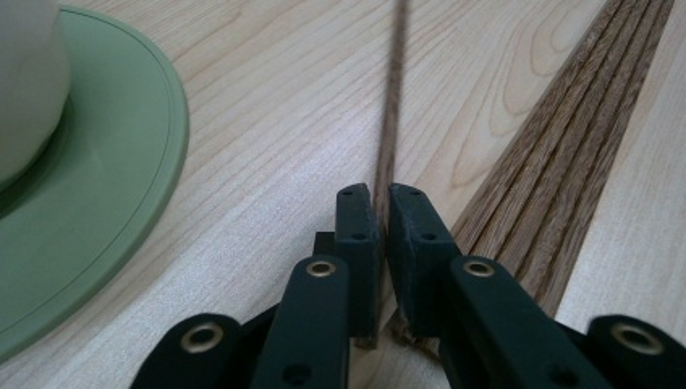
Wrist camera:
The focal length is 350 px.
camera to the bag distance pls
I'd need a view that shows the bag, and this one doesn't.
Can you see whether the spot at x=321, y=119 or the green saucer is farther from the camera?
the spot at x=321, y=119
